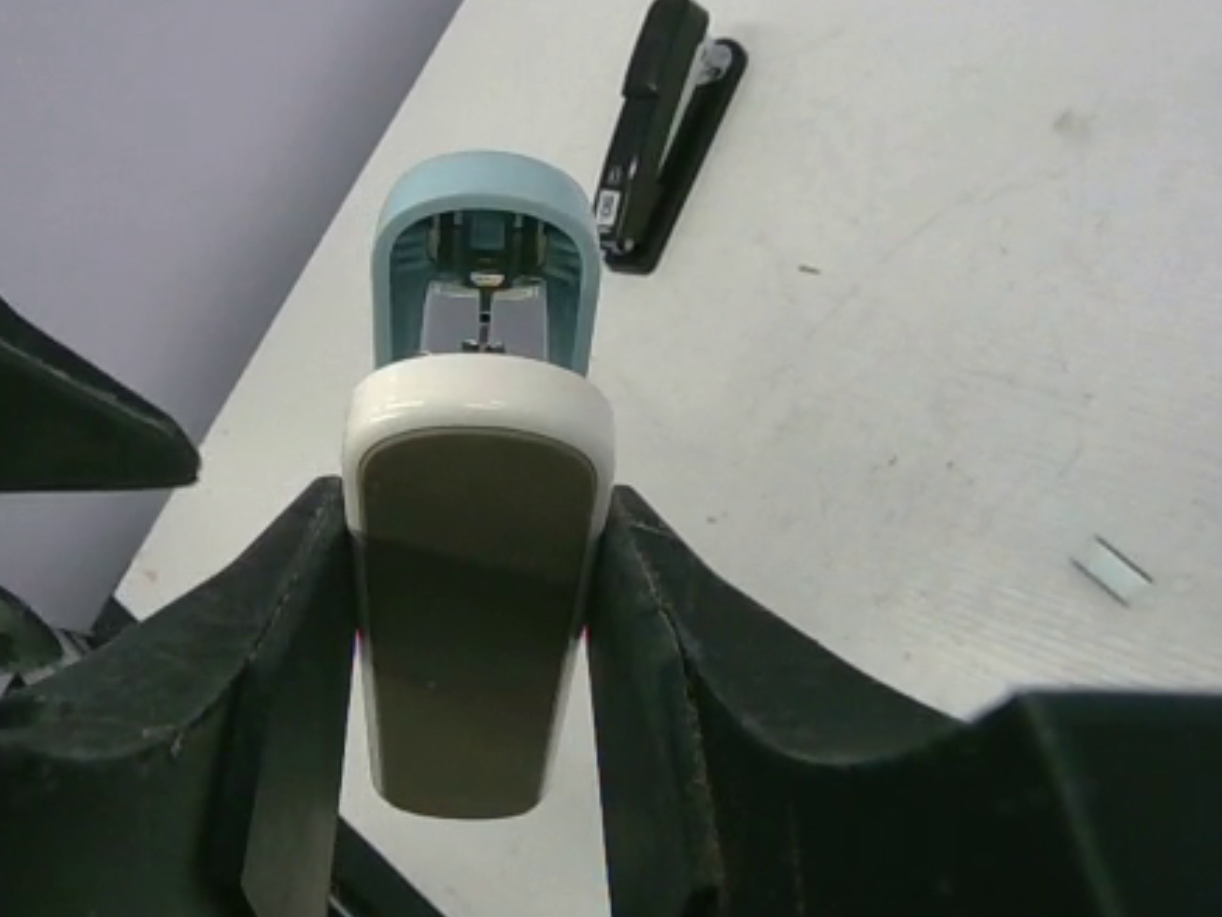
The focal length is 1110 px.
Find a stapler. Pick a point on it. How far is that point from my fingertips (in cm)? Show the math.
Where the fingertips would meet: at (474, 505), depth ≈ 14.9 cm
Stapler: at (480, 433), depth ≈ 11.1 cm
Forward = object depth - fingertip depth = 11.1 - 14.9 = -3.8 cm
Right of the fingertips ≈ 0.1 cm
Down from the fingertips ≈ -1.2 cm
Straight-line distance = sqrt(forward^2 + right^2 + down^2) = sqrt((-3.8)^2 + 0.1^2 + (-1.2)^2) = 4.0 cm
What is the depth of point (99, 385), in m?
0.201
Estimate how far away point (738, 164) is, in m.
0.594
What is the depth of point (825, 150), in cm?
56.1
